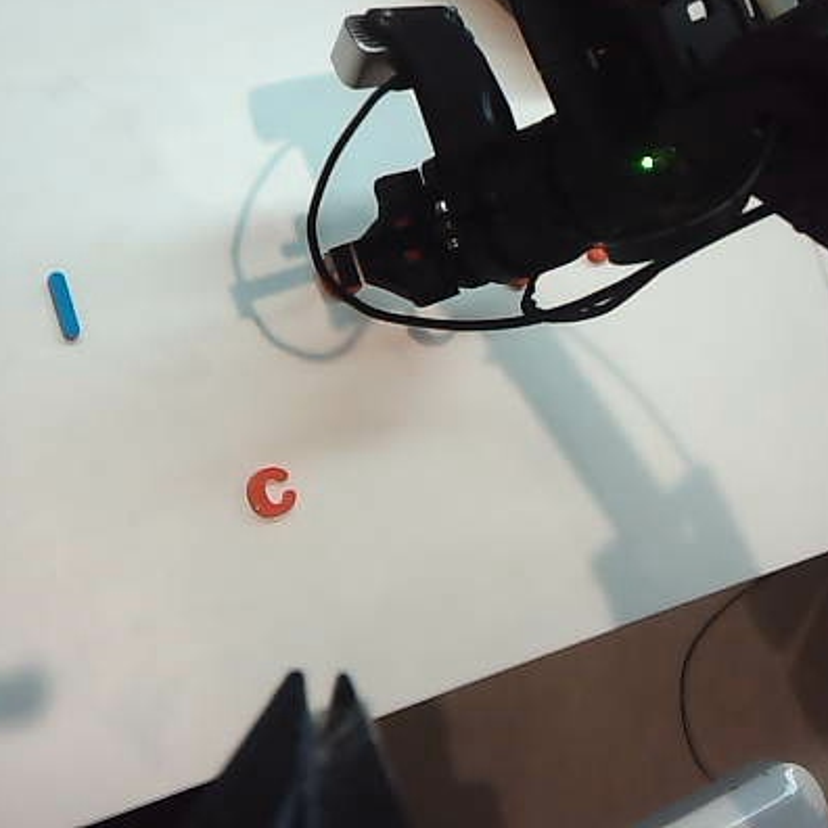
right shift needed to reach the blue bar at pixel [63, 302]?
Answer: Nope.
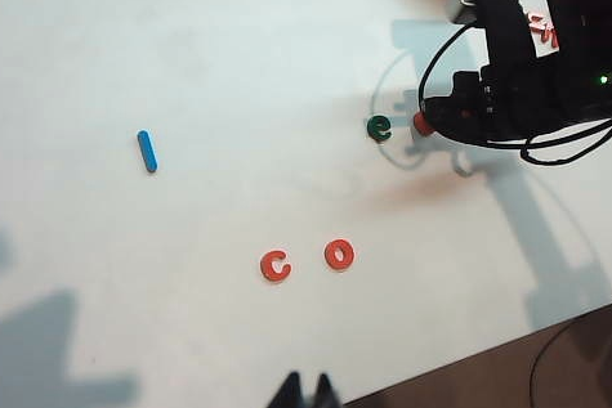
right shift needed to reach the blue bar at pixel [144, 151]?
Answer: Nope.
